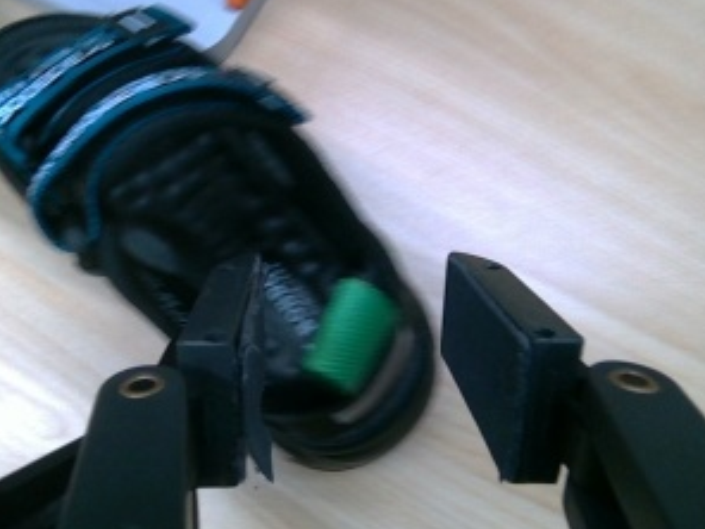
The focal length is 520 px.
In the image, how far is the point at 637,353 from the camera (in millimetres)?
200

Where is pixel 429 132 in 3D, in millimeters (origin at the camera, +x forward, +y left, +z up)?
(214, -31, 54)

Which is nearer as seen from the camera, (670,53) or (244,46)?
(244,46)

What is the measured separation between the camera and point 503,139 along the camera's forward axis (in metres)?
0.217

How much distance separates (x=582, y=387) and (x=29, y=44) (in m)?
0.184

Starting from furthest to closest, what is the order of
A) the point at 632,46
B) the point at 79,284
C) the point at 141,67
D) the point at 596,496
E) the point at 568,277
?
the point at 632,46 > the point at 568,277 > the point at 79,284 > the point at 141,67 > the point at 596,496

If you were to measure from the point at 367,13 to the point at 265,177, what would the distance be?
0.371ft

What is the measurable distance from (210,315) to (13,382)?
0.138 meters

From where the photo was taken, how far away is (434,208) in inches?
8.10

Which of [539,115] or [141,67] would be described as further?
[539,115]

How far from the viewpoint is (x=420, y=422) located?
0.607 ft

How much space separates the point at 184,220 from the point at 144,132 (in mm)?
28

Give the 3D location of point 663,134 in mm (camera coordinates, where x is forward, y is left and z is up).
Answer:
(225, -129, 54)

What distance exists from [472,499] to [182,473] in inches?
6.02

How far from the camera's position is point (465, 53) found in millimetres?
225

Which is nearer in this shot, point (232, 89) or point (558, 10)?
point (232, 89)

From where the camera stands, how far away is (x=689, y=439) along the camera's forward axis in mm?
60

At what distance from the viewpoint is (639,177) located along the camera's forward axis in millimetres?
219

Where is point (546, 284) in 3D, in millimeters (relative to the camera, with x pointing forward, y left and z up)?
(203, -73, -8)

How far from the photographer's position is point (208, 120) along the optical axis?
0.495 ft

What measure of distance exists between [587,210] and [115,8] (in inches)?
8.32

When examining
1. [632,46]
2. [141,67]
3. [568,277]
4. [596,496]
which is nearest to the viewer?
[596,496]

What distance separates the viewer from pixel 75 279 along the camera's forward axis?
0.183 metres
